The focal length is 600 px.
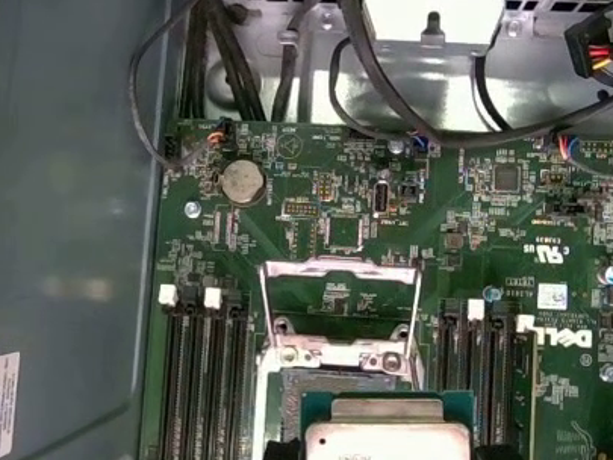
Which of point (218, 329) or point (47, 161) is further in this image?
point (218, 329)

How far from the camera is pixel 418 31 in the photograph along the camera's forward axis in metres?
0.20

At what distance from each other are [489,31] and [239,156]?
0.433ft

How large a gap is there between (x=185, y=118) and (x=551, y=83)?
0.18 meters

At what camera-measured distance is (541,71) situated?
28.8 cm

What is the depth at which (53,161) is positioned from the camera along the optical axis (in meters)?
0.19

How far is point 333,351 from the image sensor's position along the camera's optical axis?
26.7 cm

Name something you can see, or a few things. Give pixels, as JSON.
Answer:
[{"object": "cpu cover", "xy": [338, 261]}]

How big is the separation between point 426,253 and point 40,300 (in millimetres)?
162

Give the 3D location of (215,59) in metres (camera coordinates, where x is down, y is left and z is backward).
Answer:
(-0.087, 0.046, -0.308)

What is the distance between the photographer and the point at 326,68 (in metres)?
0.30

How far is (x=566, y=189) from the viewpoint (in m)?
0.27

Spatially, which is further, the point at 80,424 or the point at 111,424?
the point at 111,424

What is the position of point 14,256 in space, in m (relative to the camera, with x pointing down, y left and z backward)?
(0.007, 0.081, -0.169)

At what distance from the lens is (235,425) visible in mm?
275

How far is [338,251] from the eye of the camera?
0.28m

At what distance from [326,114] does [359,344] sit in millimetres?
114

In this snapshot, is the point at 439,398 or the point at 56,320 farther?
the point at 56,320
